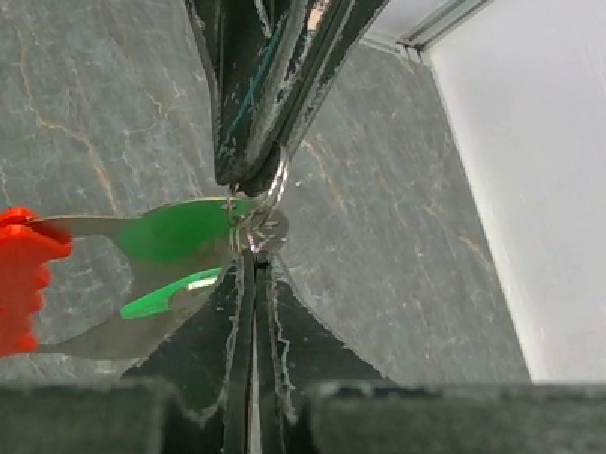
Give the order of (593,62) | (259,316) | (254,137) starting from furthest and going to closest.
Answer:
(593,62) → (254,137) → (259,316)

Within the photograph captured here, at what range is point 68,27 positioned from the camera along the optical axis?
569mm

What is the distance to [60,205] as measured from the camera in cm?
50.3

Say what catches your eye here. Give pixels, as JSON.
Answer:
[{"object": "keyring", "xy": [271, 208]}]

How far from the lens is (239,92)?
0.16 m

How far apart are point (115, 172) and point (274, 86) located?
42.6 cm

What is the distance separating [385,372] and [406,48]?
528 millimetres

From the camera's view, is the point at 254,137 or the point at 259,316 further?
the point at 254,137

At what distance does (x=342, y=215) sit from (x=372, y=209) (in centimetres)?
5.4

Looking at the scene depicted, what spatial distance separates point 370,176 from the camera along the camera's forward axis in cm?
77.5

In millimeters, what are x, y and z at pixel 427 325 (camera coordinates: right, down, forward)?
(137, 108, 739)

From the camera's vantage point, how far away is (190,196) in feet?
1.93

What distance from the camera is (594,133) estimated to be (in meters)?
0.82

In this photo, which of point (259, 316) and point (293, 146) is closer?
point (259, 316)

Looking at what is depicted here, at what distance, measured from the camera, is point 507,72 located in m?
0.91

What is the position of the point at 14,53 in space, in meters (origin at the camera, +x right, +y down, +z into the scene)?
(-0.242, -0.146, 0.523)

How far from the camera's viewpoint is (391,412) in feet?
0.11

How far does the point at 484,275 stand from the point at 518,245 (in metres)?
0.07
